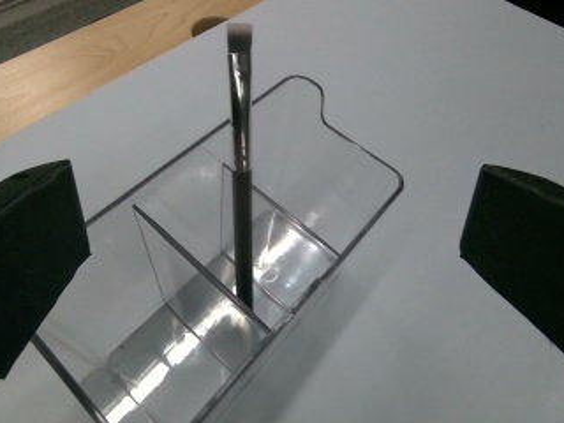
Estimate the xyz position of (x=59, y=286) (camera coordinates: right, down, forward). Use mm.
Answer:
(-46, 15, 75)

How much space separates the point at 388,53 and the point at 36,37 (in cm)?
135.7

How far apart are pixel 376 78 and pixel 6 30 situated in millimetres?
1449

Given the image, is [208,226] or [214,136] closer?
[214,136]

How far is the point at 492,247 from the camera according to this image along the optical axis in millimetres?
85

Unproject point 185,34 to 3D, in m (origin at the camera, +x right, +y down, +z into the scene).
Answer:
(-0.091, -0.167, 0.353)

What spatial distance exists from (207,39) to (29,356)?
0.267 m

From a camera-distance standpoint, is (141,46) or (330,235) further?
(141,46)

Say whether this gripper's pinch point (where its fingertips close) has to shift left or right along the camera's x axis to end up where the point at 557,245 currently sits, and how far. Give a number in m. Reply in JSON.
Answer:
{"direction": "right", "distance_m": 0.053}

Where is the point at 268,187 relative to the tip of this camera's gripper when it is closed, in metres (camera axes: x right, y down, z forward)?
(-0.004, -0.009, 0.104)

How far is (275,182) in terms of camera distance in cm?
20.6

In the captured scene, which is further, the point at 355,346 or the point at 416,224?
the point at 416,224

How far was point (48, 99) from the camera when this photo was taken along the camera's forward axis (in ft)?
0.937

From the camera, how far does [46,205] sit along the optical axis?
71 mm

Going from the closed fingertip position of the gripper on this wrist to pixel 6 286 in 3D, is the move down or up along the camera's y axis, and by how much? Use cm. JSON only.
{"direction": "down", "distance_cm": 1.7}

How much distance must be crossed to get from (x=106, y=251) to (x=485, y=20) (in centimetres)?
42.5

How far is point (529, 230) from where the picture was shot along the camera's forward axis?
0.076m

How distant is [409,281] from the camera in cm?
22.7

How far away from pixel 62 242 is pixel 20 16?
1.636 metres

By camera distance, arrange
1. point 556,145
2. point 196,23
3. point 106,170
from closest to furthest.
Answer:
point 106,170 < point 556,145 < point 196,23

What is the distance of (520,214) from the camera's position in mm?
78

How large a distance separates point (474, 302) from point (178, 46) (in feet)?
0.932

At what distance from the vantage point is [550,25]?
1.315 feet

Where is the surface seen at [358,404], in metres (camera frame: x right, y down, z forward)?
(0.037, 0.093, 0.187)

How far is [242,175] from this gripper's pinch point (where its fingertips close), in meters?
0.032

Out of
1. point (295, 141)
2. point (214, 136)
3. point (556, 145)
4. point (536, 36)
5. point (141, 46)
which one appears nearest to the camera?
point (214, 136)

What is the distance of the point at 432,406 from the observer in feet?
0.630
